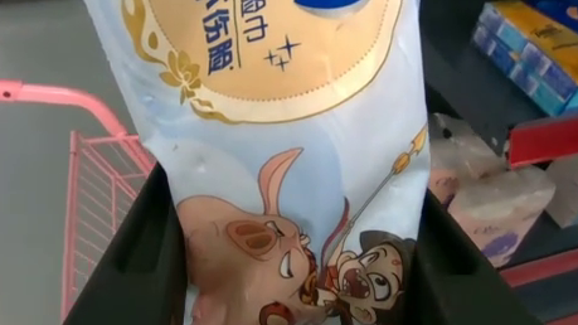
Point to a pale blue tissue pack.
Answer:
(275, 96)

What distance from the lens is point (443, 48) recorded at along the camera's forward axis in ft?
1.72

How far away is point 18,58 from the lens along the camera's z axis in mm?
1943

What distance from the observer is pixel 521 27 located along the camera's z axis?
46.0cm

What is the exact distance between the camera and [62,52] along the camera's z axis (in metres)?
1.96

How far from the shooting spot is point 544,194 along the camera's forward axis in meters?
0.70

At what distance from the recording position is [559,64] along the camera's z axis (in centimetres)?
42.4

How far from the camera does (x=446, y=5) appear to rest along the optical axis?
592mm

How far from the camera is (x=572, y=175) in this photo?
79.9cm
